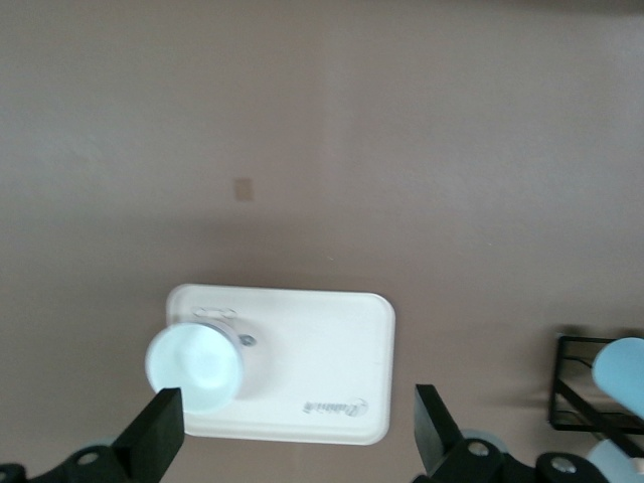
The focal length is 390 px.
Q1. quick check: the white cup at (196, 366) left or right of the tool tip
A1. left

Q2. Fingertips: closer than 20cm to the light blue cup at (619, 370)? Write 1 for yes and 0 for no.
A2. 0

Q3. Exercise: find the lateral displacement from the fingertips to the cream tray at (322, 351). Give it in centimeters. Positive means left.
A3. -0.6

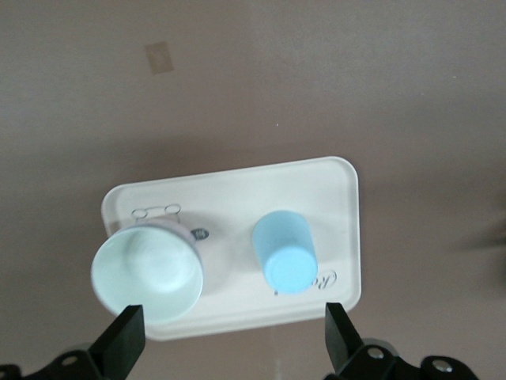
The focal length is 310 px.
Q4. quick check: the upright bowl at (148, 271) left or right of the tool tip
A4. left

